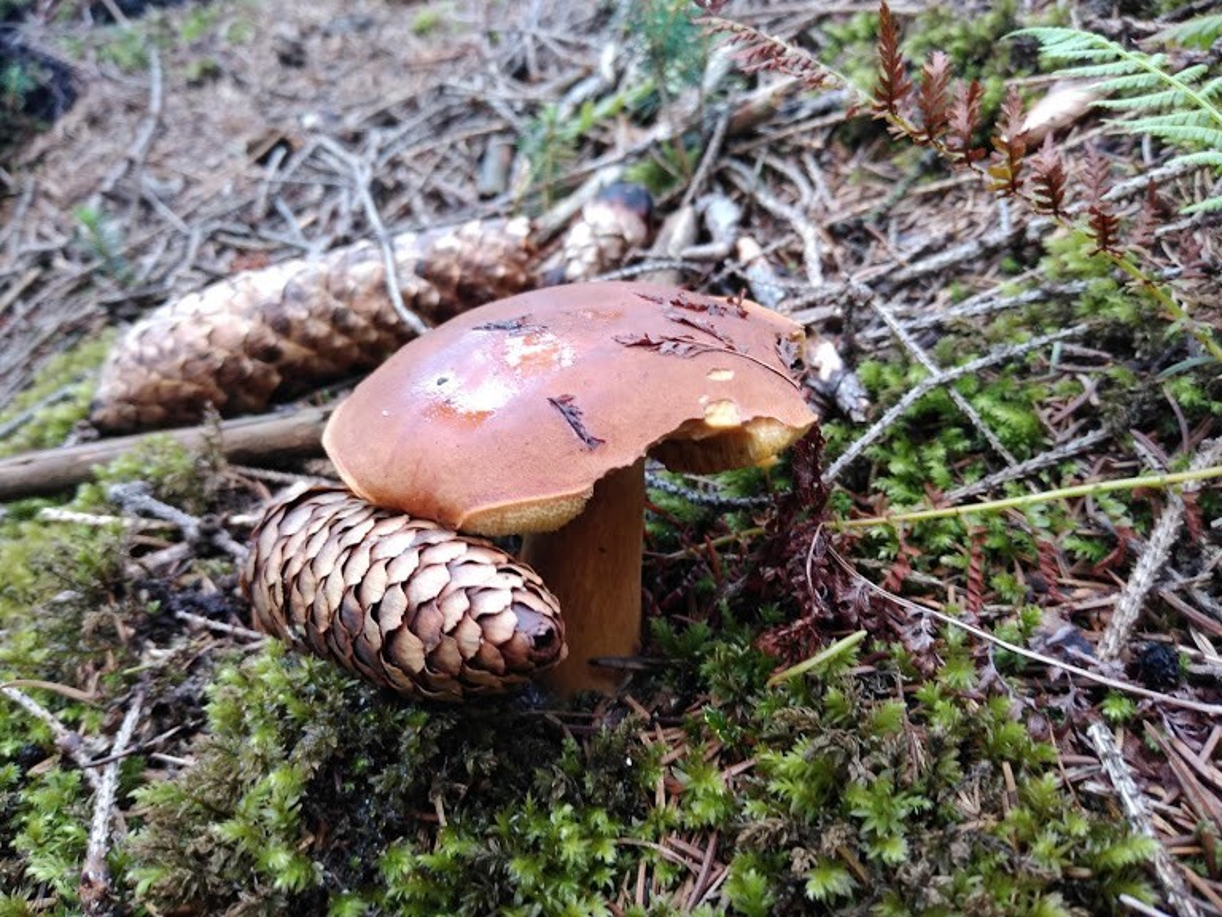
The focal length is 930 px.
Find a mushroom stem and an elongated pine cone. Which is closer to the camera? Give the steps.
Mushroom stem: pixel (595, 580), depth ~ 18.4 cm
Elongated pine cone: pixel (301, 323), depth ~ 28.4 cm
Comparison: 18.4 < 28.4
Answer: mushroom stem
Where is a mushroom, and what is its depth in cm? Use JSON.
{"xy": [572, 432], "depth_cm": 15.1}
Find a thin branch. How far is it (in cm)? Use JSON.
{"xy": [936, 382], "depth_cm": 21.0}
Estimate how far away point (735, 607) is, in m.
0.195
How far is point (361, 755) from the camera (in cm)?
17.0
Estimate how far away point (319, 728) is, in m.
0.172
